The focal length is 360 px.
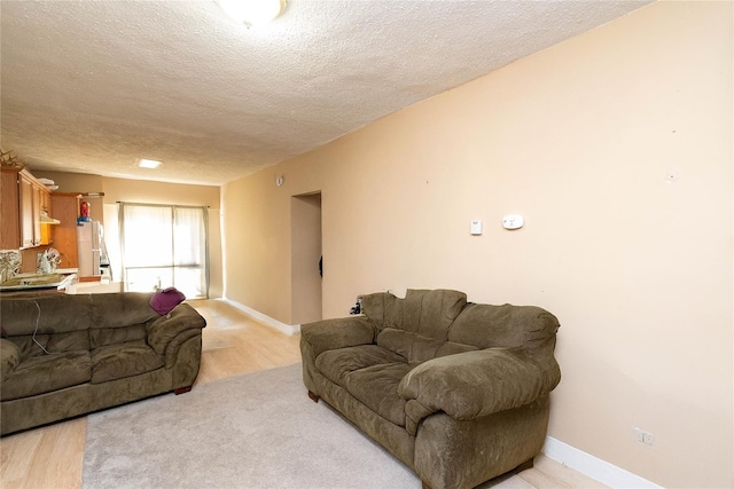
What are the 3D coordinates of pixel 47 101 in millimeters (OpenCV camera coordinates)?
(-2654, -1191, 2959)

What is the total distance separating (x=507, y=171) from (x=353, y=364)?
1.78 m

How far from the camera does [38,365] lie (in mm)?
2707

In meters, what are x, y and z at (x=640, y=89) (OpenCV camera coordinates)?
(1.46, -0.83, 1.90)

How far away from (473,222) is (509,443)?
4.87 feet

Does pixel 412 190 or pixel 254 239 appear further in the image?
pixel 254 239

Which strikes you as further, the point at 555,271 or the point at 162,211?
the point at 162,211

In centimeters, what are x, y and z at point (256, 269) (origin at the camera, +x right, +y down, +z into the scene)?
(-197, 45, 633)

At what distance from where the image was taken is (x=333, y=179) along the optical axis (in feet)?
14.3

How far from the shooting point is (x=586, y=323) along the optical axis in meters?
2.13

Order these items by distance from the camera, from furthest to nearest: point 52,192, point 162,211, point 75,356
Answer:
point 162,211 → point 52,192 → point 75,356

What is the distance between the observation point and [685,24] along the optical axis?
1.75 m

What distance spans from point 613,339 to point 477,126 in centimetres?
168

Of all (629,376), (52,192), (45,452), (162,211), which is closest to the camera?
(629,376)

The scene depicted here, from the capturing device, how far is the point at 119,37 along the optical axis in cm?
204

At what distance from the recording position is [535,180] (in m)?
2.36

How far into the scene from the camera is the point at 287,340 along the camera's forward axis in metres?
4.92

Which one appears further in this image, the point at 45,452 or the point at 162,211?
the point at 162,211

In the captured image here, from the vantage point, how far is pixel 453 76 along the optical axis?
263 cm

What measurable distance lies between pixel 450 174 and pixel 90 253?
20.1 feet

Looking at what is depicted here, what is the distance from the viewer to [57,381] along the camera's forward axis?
8.77 ft

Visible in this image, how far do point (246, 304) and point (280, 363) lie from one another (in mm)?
3066

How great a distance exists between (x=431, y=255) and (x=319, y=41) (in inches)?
72.2
